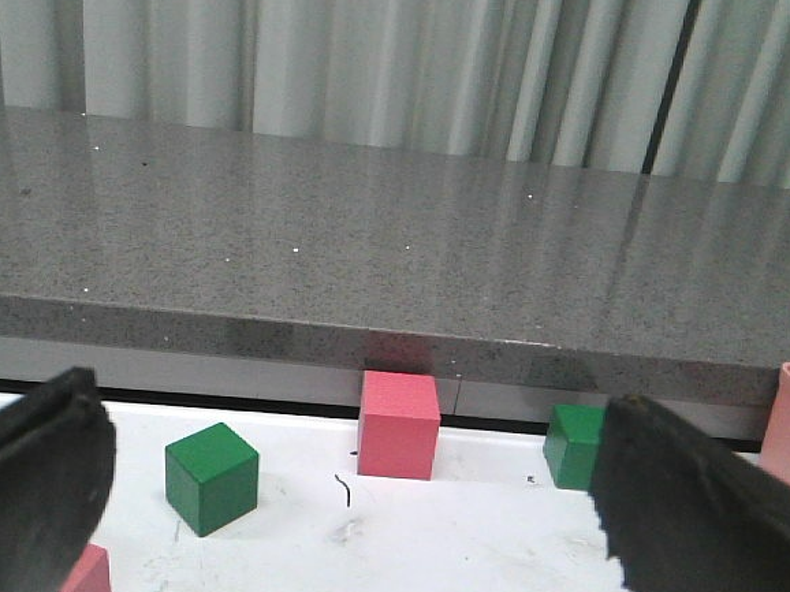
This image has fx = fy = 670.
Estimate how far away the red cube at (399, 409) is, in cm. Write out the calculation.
Physical size ~ 8.1 cm
Opposite edges: (394, 475), (403, 373)
Size in pixels = sqrt((403 - 394)**2 + (475 - 373)**2) = 102 px
Depth = focal length * physical size / size in pixels = 670 * 8.1 / 102 = 53.2 cm
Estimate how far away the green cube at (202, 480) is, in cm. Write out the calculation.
Physical size ~ 7.5 cm
Opposite edges: (168, 500), (256, 451)
Size in pixels = sqrt((256 - 168)**2 + (500 - 451)**2) = 101 px
Depth = focal length * physical size / size in pixels = 670 * 7.5 / 101 = 49.8 cm
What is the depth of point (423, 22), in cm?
109.1
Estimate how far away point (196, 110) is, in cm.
112.2
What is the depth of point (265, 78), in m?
1.112
